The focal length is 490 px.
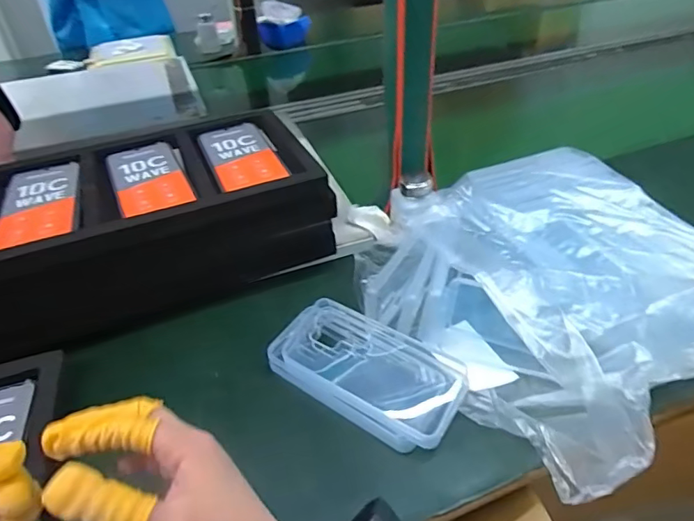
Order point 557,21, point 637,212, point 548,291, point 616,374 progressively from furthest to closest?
point 557,21 → point 637,212 → point 548,291 → point 616,374

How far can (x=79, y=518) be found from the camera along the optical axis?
220mm

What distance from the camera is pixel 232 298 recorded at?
1.985 feet

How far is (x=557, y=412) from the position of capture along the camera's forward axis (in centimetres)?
46.5

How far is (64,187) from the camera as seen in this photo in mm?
561

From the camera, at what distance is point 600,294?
0.431 metres

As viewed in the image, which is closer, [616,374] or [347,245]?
[616,374]

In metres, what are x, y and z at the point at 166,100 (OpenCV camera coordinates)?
(-0.408, -0.362, 1.120)

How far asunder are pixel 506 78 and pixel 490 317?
0.814 meters

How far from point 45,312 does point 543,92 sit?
1.121 metres

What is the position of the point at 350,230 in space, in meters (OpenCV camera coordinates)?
(0.004, -0.040, 0.673)

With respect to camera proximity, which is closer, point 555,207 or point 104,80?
point 555,207

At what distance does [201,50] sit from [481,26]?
2.795 ft

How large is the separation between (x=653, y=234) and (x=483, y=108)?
2.369 feet

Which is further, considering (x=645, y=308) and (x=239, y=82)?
(x=239, y=82)

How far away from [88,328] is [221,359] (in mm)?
147

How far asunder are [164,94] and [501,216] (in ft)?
2.903

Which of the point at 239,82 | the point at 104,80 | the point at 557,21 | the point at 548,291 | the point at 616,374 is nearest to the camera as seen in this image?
the point at 616,374

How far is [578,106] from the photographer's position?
118.4 cm

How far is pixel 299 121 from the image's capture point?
1030 millimetres

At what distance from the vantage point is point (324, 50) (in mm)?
1437

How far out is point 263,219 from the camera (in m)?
0.545

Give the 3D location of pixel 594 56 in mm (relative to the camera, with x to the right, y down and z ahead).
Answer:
(634, -525, 1269)
